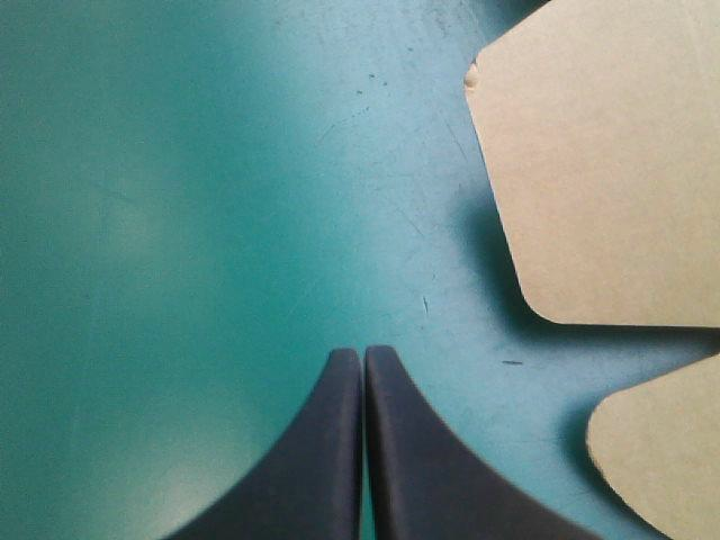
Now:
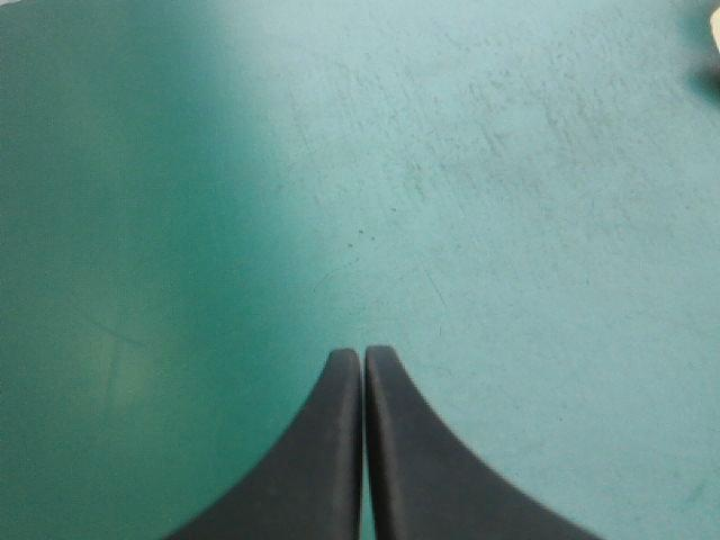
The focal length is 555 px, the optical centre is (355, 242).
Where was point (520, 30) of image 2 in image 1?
out of view
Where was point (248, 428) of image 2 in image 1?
[251, 287]
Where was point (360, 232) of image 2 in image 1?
[371, 76]
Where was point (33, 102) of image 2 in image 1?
out of view
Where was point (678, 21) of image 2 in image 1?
out of view
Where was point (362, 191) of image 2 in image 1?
[374, 27]
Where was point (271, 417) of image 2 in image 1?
[275, 277]
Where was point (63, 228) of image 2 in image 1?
[38, 73]
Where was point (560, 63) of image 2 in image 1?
out of view
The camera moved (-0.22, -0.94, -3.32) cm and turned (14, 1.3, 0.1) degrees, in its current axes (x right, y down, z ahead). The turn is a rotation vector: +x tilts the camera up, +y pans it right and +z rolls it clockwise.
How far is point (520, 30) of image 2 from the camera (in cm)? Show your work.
Match in image 1: out of view, so can't triangulate
Depth by eye ≈ 49.3 cm
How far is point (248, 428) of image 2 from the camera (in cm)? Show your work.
Match in image 1: (251, 287)
Lens distortion: small
With the camera's turn undone = (251, 287) rotated by (-14, -1.3, -0.1) degrees = (232, 430)
Shift in x = 232 − 248 = -16 px
Pixels from centre = 232 − 355 = -123 px
Depth = (focal length × move right − pixels from centre × move ahead) ÷ shift = (555 × (-0.22) − (-123) × (-3.32)) ÷ (-16) = (-122.1 − 408.36) ÷ (-16) = -530.46 ÷ (-16) = 33.2 cm
